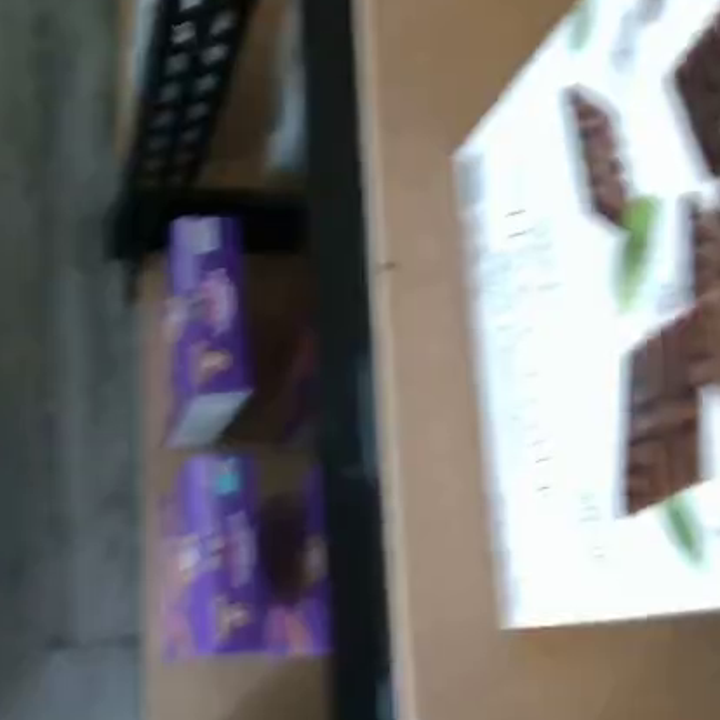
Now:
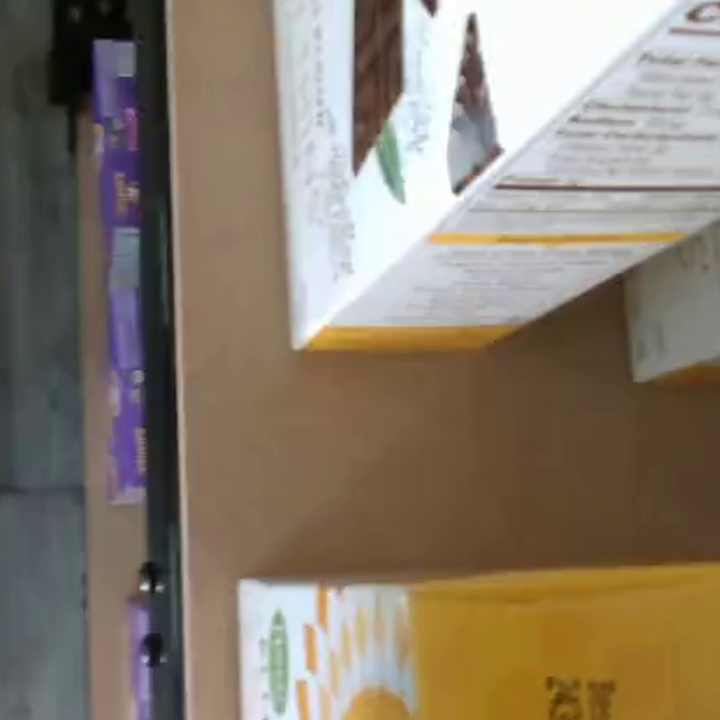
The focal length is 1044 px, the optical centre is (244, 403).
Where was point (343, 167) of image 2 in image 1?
[601, 502]
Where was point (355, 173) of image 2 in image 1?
[627, 514]
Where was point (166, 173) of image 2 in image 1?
[368, 450]
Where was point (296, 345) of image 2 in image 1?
[511, 628]
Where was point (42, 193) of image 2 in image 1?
[99, 348]
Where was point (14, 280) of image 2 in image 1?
[71, 433]
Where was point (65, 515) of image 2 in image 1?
[119, 669]
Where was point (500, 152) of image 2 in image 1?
out of view
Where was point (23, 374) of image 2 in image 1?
[79, 526]
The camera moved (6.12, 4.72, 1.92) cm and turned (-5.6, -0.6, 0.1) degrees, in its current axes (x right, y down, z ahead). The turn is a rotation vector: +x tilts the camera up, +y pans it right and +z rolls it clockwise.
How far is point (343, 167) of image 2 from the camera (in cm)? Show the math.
Same point in image 1: (601, 502)
Lens distortion: small
Without the rotation = (601, 502) rotated by (5.6, 0.6, -0.1) degrees = (612, 399)
Parallax in x = 612 - 343 = 269 px
Pixels from centre = 612 - 244 = 368 px
Depth = (focal length * move right - pixels from centre * move ahead) / parallax = (1044 * 6.12 - 368 * 1.92) / 269 = (6389.28 - 706.56) / 269 = 5682.72 / 269 = 21.1 cm
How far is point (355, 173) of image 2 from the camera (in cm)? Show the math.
Same point in image 1: (627, 514)
Lens distortion: small
Without the rotation = (627, 514) rotated by (5.6, 0.6, -0.1) degrees = (637, 411)
Parallax in x = 637 - 355 = 282 px
Pixels from centre = 637 - 244 = 393 px
Depth = (focal length * move right - pixels from centre * move ahead) / parallax = (1044 * 6.12 - 393 * 1.92) / 282 = (6389.28 - 754.56) / 282 = 5634.72 / 282 = 20.0 cm
